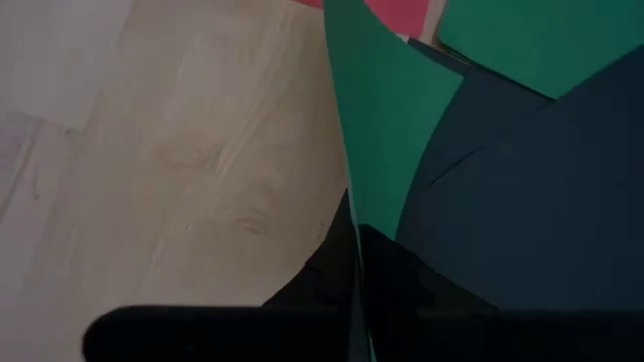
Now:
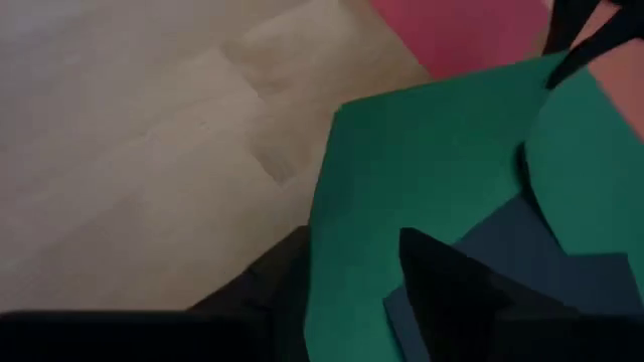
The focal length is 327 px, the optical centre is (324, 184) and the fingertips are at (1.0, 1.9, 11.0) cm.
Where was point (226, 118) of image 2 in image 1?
[196, 210]
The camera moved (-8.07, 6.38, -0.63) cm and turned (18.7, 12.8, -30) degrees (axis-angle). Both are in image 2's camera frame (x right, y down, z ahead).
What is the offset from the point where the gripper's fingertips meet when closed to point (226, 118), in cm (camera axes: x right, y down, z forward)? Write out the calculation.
In image 1: (196, 210)
Lens distortion: small
With the camera's turn undone = (196, 210) rotated by (-18.7, -12.8, 30) degrees = (71, 226)
Shift in x = 71 - 226 = -155 px
Pixels from centre = 71 - 324 = -253 px
Depth = (focal length * move right - pixels from centre * move ahead) / shift = (327 * (-8.07) - (-253) * (-0.63)) / (-155) = (-2638.89 - 159.39) / (-155) = -2798.28 / (-155) = 18.1 cm
Right of the camera = (x - centre x) * depth / focal length = (226 - 324) * 18.1 / 327 = -5.4 cm
Down from the camera = (y - centre y) * depth / focal length = (118 - 184) * 18.1 / 327 = -3.7 cm
From the fingertips = (right, down, depth) - fingertips = (-5.4, -3.7, 18.1) - (1.0, 1.9, 11.0) = (-6.4, -5.6, 7.1) cm
Between the fingers? no
